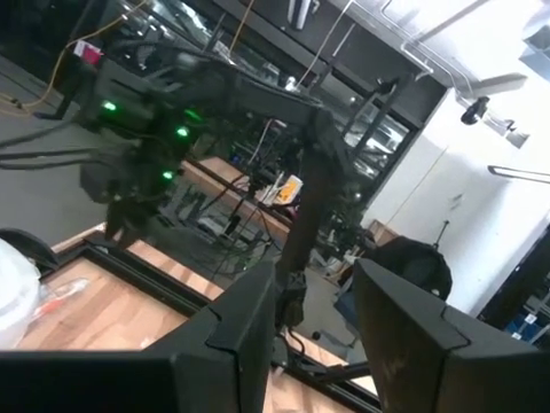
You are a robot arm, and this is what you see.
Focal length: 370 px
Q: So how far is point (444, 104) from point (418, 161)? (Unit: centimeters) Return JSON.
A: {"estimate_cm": 78.4}
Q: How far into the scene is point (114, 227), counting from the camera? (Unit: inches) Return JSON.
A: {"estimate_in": 19.6}
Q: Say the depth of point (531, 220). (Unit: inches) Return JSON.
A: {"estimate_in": 168.2}
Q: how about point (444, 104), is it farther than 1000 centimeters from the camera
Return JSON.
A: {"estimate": false}
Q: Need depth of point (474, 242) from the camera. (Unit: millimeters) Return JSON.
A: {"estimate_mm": 4535}
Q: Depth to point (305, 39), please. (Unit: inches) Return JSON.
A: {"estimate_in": 181.0}
